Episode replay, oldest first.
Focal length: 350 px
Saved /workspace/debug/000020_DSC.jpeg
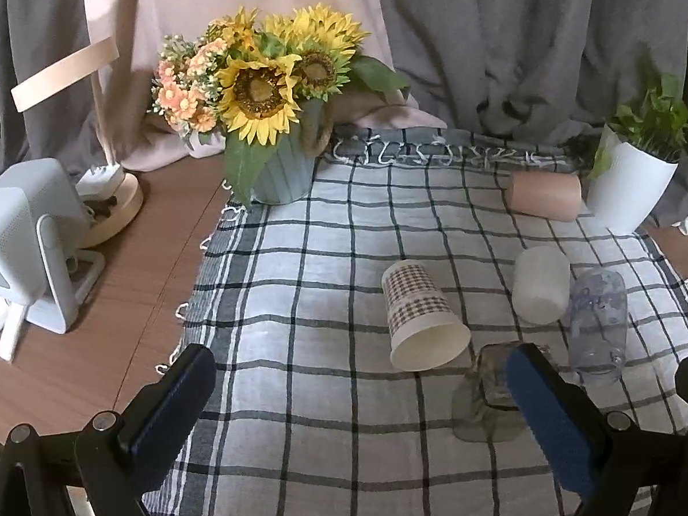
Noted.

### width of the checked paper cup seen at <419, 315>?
6.0 cm

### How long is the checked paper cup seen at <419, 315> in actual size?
10.2 cm

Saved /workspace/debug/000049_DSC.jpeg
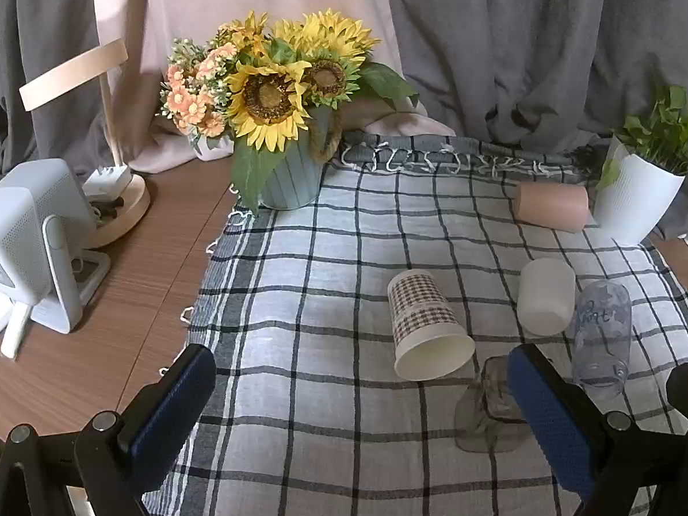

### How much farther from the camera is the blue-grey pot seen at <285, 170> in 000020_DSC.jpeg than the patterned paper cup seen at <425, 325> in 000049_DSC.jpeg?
17.0 cm

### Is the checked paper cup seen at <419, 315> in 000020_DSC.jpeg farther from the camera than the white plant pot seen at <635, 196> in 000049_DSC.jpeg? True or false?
False

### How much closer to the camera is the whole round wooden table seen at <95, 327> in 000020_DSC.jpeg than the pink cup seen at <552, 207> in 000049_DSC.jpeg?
11.4 cm

